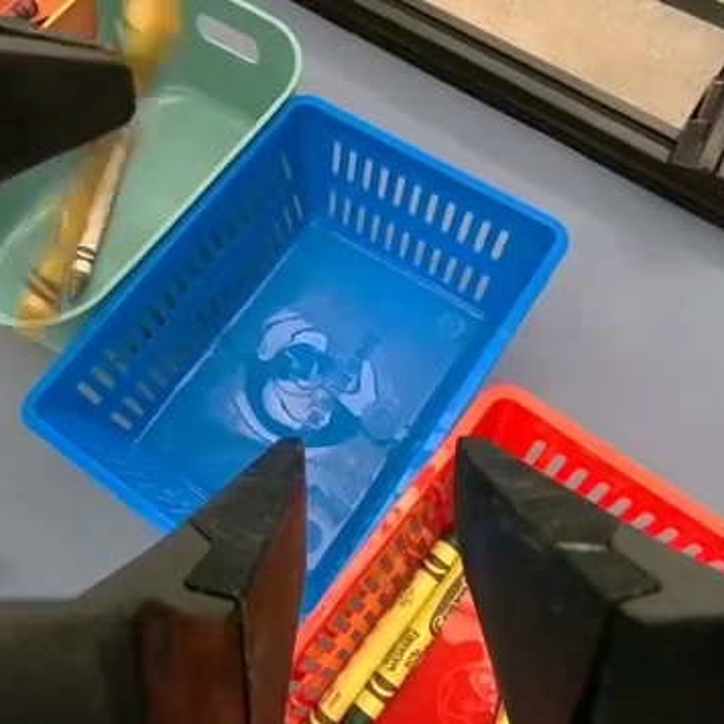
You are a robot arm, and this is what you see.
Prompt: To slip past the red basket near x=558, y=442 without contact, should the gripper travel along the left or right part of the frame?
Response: left

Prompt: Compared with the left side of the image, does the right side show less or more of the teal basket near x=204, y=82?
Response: less

